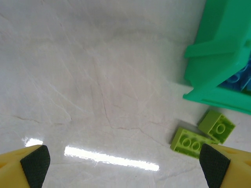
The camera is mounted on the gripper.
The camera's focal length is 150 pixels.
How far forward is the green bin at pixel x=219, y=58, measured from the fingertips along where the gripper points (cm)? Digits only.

7.1

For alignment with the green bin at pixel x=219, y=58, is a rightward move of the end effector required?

yep

